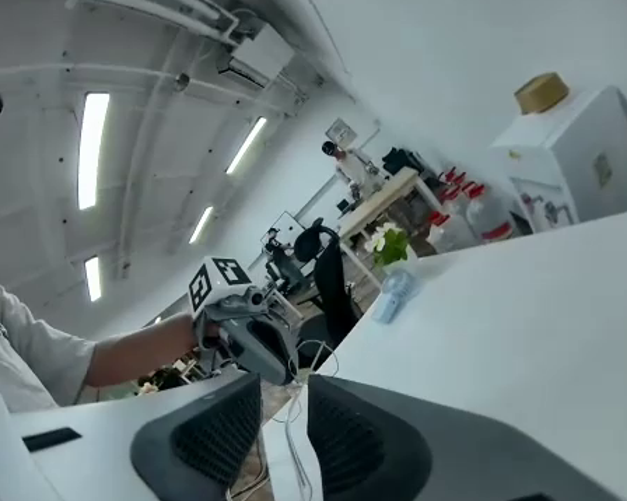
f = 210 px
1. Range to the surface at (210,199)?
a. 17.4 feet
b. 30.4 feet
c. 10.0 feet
a. 17.4 feet
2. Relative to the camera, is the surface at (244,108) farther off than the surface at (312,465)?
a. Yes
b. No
a. Yes
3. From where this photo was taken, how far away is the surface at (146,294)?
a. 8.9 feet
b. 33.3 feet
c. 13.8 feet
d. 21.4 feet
c. 13.8 feet
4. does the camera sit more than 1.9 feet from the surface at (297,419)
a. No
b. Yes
a. No
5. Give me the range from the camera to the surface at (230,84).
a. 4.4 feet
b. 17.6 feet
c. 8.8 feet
c. 8.8 feet
